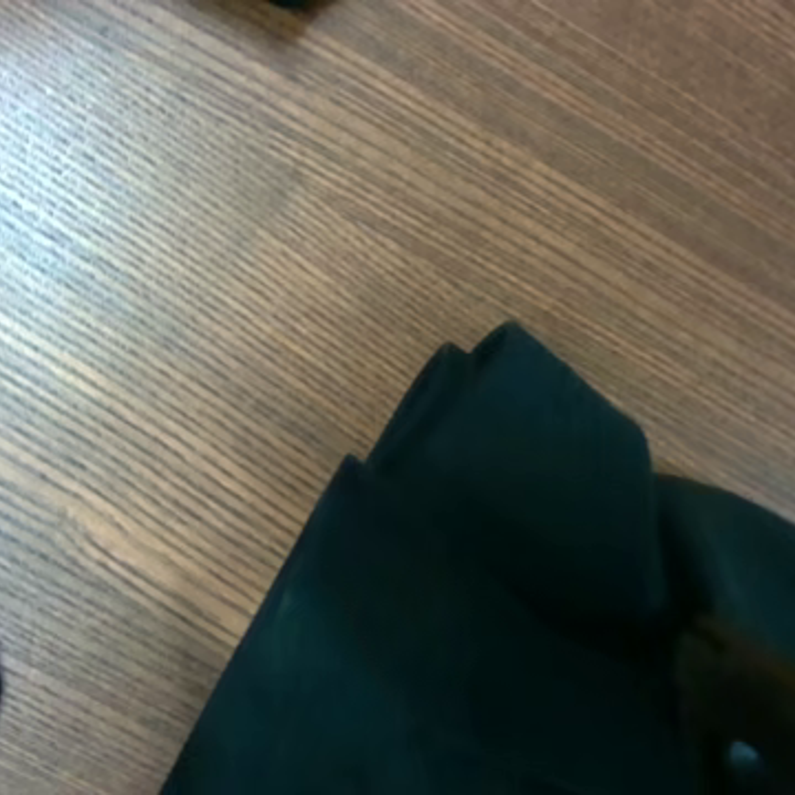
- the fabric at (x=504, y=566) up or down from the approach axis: down
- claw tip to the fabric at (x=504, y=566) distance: 82 mm
